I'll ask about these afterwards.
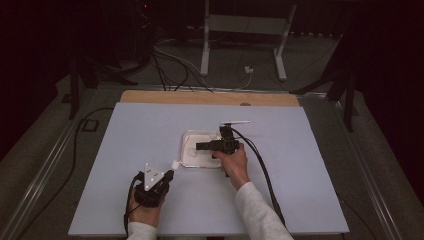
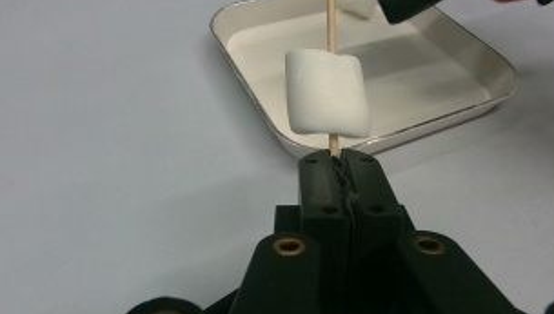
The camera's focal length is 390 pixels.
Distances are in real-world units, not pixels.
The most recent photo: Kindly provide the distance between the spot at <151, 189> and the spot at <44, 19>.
7.3 in

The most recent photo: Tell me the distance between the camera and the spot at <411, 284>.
2.5 in

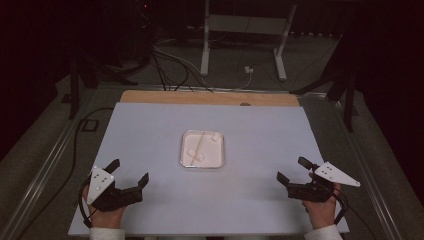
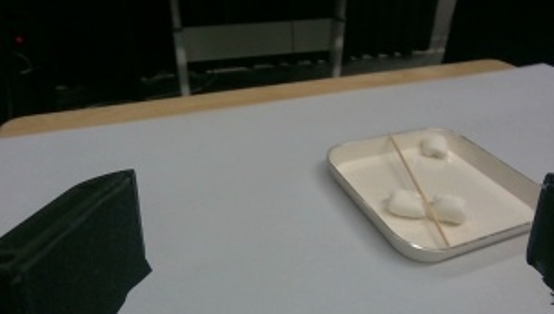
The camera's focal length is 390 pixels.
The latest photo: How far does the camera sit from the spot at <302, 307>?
9.3 in

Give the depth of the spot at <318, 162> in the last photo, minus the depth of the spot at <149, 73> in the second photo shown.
5.0 in

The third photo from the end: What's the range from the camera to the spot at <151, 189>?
7.4 in

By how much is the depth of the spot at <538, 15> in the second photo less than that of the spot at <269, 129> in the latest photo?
5.0 in

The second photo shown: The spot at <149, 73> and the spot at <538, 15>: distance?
11.6 in

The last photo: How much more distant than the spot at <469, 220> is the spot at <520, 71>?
12.2 in

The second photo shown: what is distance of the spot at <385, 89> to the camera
9.3 in

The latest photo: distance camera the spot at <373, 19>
89.1 in

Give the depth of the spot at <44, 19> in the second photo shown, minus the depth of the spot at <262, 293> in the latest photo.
1.8 in

